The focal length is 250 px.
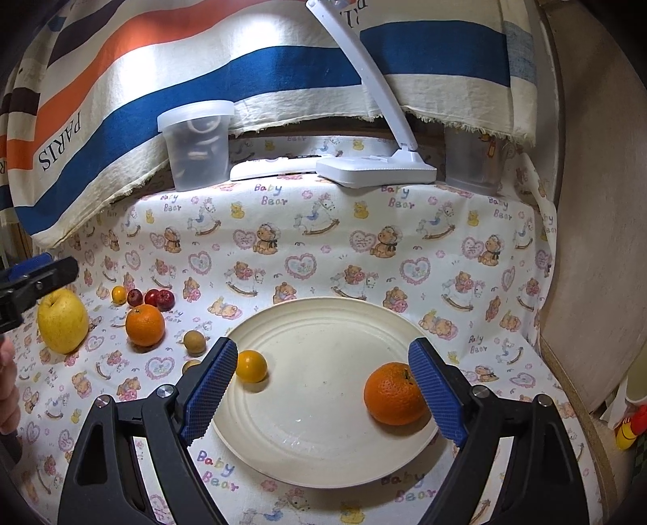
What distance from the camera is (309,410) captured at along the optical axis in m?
0.173

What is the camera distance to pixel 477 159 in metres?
0.228

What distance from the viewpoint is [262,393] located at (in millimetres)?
186

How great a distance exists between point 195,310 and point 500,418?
0.324 m

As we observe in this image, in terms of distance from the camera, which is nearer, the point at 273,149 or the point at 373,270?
the point at 373,270

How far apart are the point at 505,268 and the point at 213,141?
1.267 ft

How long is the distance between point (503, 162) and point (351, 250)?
22.4 centimetres

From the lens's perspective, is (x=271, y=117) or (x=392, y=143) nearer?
(x=271, y=117)

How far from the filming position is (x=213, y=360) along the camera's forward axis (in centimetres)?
8.7

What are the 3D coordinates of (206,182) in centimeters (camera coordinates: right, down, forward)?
(-14.4, -11.1, 26.7)

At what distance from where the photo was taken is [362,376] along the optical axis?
201 mm

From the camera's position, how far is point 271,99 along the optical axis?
243 millimetres

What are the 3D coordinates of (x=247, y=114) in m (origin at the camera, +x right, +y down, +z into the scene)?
(-0.097, -0.203, 0.260)

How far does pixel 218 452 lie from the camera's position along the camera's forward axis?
0.136 meters

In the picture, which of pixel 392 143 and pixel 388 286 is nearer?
pixel 388 286

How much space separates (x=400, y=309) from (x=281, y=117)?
27.8 cm

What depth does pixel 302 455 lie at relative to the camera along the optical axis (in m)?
0.139

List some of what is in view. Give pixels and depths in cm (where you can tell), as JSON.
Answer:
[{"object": "cream plate", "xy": [323, 464], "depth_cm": 13.1}, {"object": "large yellow apple", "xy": [62, 320]}, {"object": "white desk lamp", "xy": [376, 165], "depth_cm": 22.9}, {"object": "small yellow-orange fruit", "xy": [252, 365], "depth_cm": 18.7}, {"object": "lidded plastic tub", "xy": [198, 145], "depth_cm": 23.9}, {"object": "tiny orange fruit", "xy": [118, 294], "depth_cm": 28.1}]
